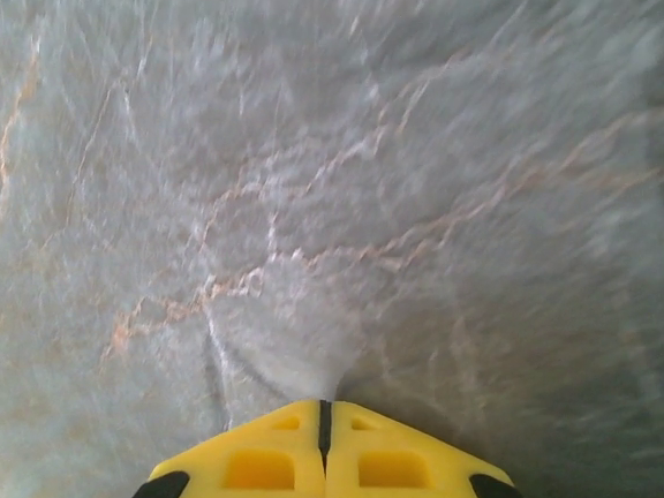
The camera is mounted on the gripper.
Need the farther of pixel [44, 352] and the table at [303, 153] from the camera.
pixel [44, 352]

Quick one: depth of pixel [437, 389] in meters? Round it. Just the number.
0.08

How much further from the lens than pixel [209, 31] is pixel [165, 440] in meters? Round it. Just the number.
0.06

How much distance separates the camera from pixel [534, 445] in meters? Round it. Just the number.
0.07

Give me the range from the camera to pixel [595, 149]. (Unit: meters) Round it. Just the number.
0.05

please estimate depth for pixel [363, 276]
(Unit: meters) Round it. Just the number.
0.08

